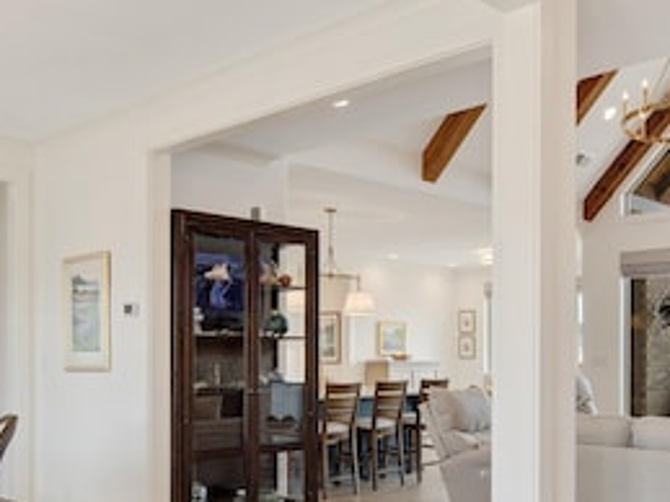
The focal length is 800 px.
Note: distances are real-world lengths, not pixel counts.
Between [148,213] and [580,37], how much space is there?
2.57 m

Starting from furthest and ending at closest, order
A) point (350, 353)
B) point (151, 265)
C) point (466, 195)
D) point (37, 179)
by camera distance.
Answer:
point (350, 353), point (466, 195), point (37, 179), point (151, 265)

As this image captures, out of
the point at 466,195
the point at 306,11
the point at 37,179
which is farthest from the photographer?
the point at 466,195

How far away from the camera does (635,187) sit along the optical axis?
8.92 metres

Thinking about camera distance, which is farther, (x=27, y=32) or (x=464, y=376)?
(x=464, y=376)

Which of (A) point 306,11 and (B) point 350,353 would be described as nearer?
(A) point 306,11

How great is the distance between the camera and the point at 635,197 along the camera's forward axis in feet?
29.4

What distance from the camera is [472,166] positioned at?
7710 mm

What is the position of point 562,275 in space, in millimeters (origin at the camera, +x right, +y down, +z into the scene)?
(809, 89, 2750)

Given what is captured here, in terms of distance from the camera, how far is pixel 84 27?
12.6 feet

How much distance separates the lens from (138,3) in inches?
141

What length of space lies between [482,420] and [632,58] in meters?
3.20

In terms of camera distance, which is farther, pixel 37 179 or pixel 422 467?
pixel 422 467

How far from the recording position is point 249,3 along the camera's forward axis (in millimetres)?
3540

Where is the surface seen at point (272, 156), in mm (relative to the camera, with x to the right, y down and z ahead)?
(-407, -640, 5698)

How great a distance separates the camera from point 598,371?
29.2ft

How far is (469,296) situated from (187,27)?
9.66m

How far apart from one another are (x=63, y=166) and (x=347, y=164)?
2.26m

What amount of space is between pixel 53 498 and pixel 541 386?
156 inches

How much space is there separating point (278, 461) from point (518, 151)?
326 centimetres

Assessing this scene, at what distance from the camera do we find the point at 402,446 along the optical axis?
758 cm

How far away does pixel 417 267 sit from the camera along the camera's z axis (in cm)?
1235

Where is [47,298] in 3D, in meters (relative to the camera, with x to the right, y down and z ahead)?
(-1.89, 0.34, 5.56)
